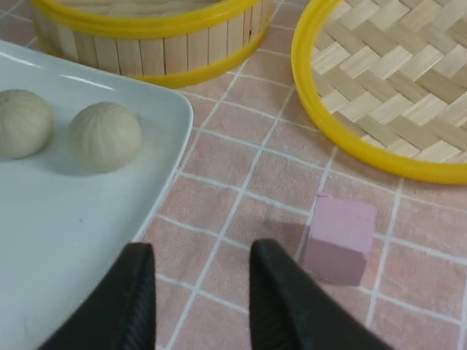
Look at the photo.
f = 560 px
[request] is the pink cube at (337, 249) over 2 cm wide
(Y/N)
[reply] Y.
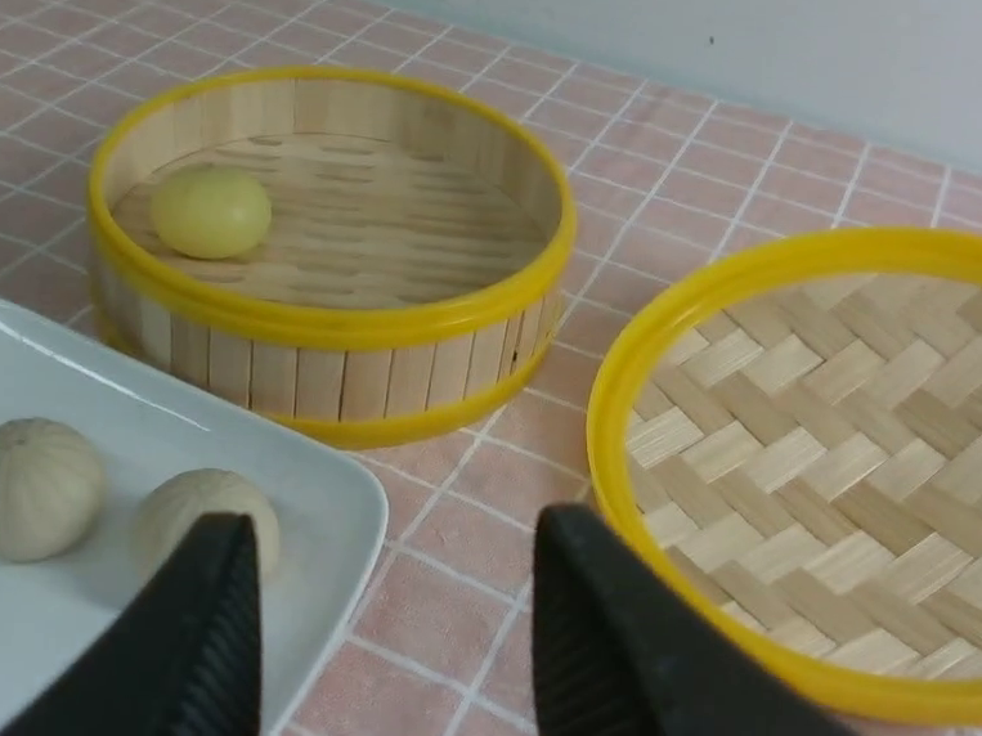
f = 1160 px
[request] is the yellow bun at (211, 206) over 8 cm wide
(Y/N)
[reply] N.
